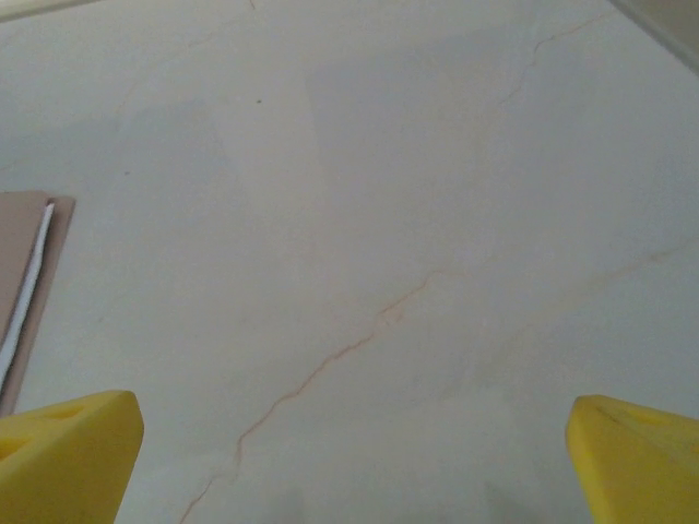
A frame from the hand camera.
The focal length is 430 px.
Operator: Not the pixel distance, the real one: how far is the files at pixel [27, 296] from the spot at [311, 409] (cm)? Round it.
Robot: 15
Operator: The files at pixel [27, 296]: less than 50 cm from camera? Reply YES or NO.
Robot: YES.
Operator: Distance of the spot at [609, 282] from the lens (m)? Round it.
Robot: 0.18
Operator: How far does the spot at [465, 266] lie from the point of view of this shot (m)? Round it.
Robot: 0.19
